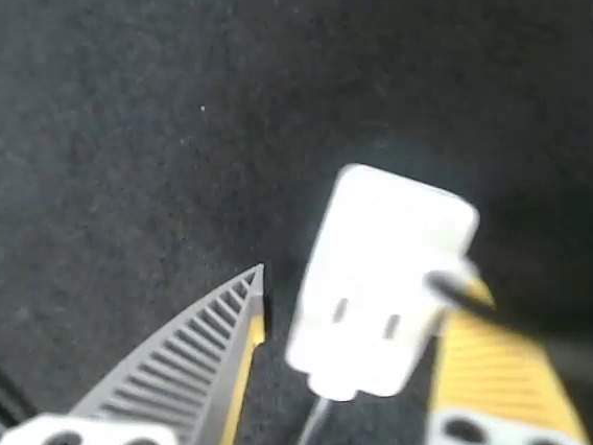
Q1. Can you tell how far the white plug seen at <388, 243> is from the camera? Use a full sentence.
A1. In this image, the depth of the white plug seen at <388, 243> is roughly 4.3in.

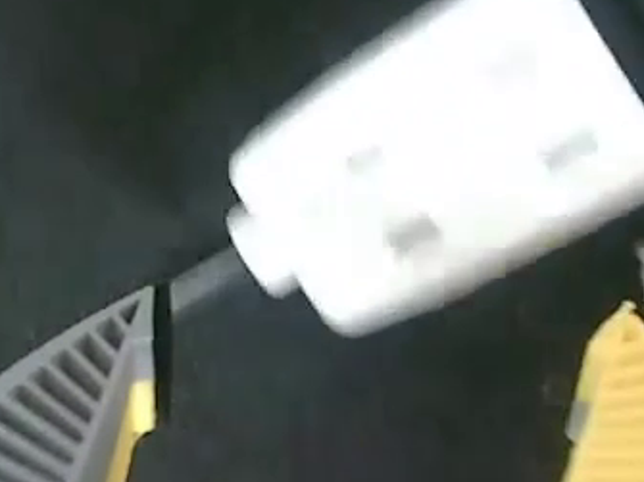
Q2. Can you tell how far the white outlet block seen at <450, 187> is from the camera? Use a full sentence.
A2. In this image, the depth of the white outlet block seen at <450, 187> is roughly 4.3in.

